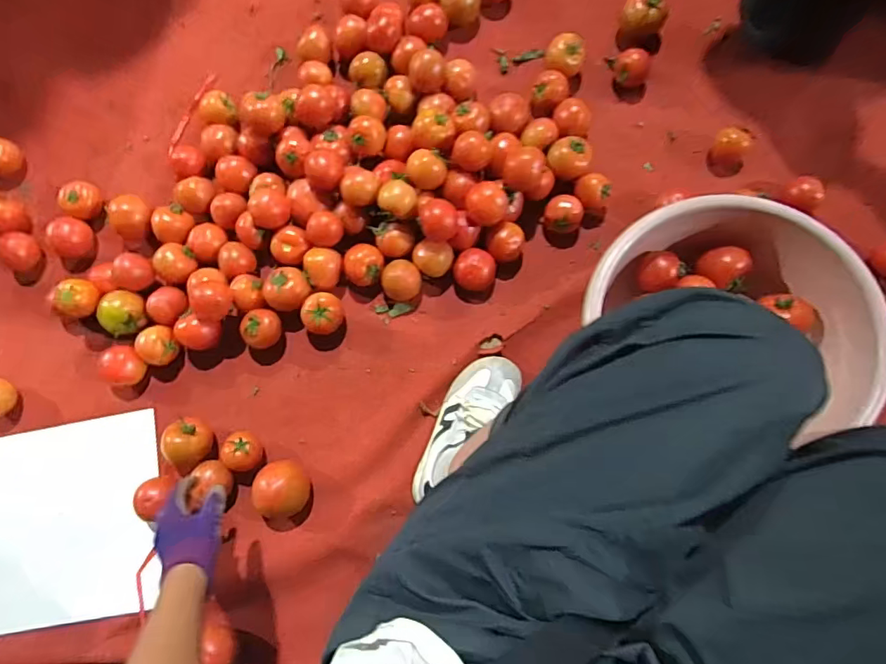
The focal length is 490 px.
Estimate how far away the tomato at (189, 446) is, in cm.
75.3
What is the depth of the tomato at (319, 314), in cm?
77.4
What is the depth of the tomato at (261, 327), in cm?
77.8
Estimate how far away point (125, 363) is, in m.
0.77
